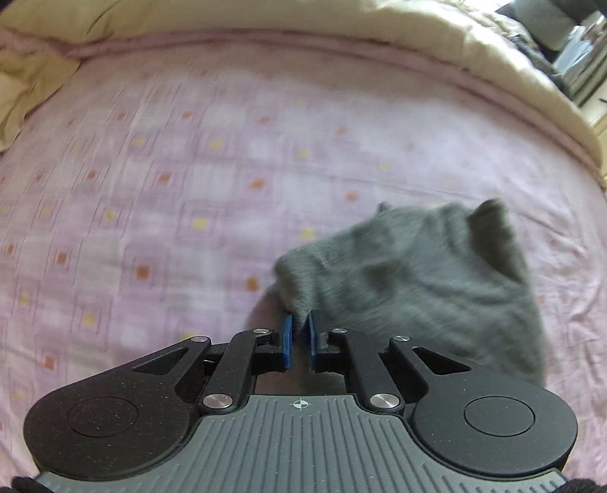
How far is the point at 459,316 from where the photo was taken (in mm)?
153

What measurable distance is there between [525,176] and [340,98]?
309 mm

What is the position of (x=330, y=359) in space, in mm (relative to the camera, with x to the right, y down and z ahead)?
(10, 37, 95)

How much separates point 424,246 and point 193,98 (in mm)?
268

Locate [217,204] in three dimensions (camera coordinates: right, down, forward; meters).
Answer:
(-0.064, -0.039, 0.211)

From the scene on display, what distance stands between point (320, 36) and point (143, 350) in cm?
45.0

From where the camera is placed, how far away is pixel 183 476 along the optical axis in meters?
0.04

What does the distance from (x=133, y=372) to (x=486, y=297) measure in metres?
0.20

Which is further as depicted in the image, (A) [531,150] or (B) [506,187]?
(A) [531,150]

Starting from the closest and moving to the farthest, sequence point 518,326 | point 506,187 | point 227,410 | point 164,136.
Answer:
point 227,410 < point 518,326 < point 164,136 < point 506,187

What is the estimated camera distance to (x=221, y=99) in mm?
262

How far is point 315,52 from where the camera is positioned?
13.29 inches

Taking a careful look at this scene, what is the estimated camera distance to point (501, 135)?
13.96 inches

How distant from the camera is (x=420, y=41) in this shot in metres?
0.34

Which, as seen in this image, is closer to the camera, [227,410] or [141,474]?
[141,474]

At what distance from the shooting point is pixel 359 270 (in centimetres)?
15.6

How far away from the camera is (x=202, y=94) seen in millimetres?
261

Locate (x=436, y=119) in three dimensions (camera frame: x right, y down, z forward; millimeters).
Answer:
(182, -181, 319)

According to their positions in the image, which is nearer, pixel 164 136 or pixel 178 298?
pixel 178 298

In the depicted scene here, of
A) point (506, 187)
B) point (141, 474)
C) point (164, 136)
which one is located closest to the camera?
point (141, 474)

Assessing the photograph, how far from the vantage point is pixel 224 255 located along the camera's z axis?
197 millimetres

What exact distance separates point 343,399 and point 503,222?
192mm

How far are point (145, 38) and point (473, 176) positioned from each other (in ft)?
1.63
